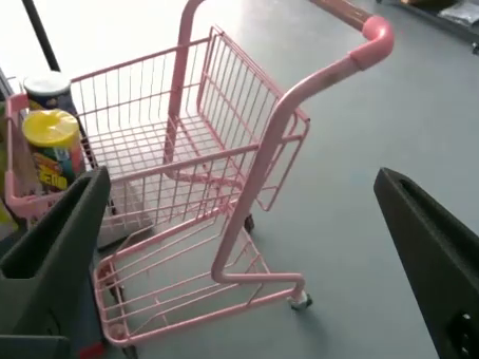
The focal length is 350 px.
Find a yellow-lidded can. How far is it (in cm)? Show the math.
Location: (50, 125)
Edge pixels: (32, 156), (80, 139)
Span in pixels = sqrt((80 - 32)^2 + (156 - 139)^2) = 51 px
Real span ≈ 6.9 cm
Depth = focal length * real span / span in pixels = 350 * 6.9 / 51 = 47.4 cm
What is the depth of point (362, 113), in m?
1.87
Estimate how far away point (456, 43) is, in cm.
238.3
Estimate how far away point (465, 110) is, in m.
1.91
